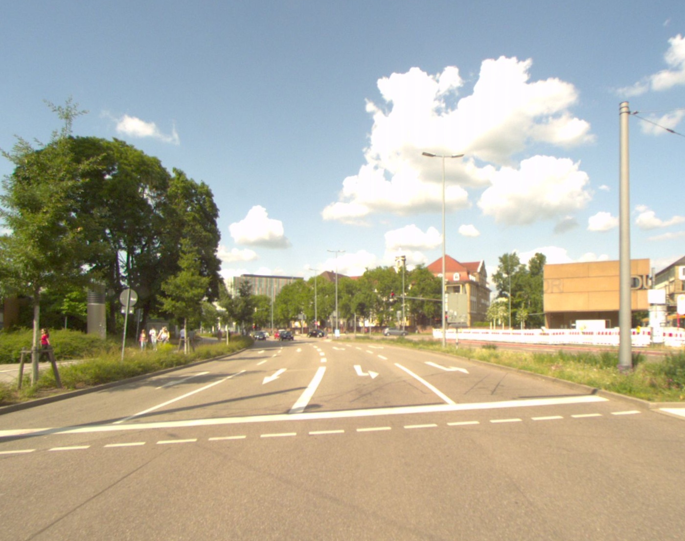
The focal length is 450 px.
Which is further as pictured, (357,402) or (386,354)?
(386,354)

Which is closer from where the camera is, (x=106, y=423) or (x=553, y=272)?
(x=106, y=423)

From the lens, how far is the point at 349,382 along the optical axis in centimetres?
1319

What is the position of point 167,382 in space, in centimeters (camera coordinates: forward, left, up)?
(1499, 589, -384)

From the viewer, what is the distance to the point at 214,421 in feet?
26.5

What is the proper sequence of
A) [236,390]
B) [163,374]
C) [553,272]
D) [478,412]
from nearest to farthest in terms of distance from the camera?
[478,412] → [236,390] → [163,374] → [553,272]

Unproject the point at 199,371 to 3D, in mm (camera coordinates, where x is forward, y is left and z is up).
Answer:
(18714, 5996, -4305)

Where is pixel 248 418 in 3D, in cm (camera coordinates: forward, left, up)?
(820, 176, -282)

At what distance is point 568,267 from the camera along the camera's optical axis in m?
43.0

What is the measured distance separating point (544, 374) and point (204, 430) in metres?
8.92

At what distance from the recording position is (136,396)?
1177 centimetres

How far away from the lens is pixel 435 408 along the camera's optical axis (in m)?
8.52

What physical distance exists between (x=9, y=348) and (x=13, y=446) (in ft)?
56.6

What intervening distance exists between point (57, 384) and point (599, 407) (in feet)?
42.5

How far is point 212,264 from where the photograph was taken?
44.8m

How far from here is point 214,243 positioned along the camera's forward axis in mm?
42223

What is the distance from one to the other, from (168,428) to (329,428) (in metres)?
2.90

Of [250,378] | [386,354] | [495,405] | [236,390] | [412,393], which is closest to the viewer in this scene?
[495,405]

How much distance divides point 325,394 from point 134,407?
14.5 feet

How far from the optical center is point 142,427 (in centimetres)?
782

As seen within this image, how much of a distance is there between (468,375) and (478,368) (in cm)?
229

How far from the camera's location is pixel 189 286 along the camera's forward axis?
2307 centimetres

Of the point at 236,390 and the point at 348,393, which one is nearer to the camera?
the point at 348,393
